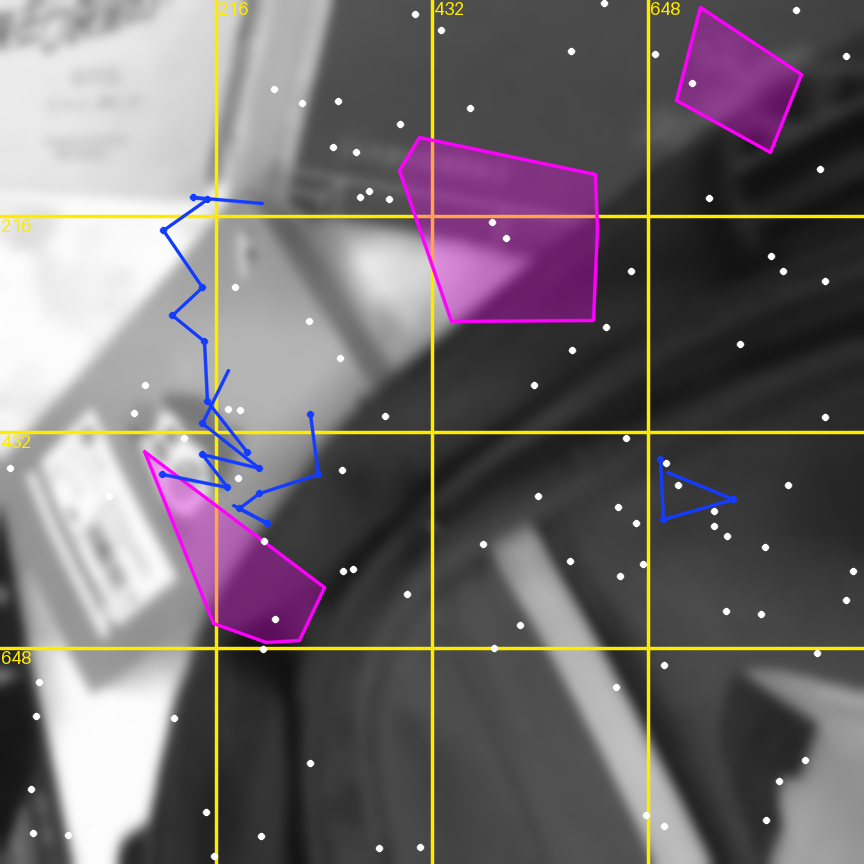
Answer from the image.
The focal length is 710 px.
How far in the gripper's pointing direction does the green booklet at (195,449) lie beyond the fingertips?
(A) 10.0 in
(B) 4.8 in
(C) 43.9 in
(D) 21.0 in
(B)
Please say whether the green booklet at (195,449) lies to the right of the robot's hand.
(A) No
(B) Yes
(A)
